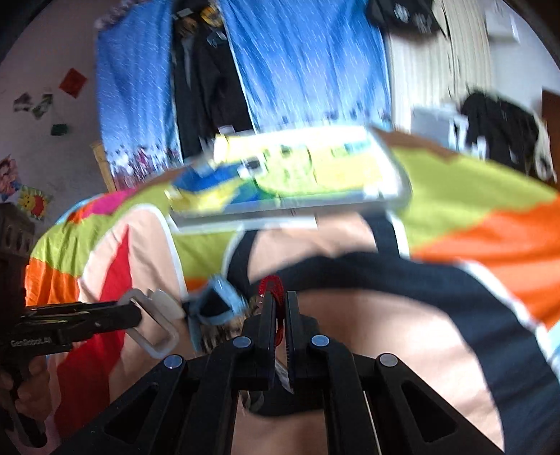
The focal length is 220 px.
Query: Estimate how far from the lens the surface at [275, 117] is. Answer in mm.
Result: around 927 mm
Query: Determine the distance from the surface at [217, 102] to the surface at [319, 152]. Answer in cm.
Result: around 82.1 cm
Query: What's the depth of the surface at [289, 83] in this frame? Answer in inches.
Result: around 33.1 in
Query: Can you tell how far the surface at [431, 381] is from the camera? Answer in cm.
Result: around 12.6 cm
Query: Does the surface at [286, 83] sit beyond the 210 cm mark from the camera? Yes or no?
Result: no
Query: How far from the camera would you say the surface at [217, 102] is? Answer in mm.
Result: around 945 mm
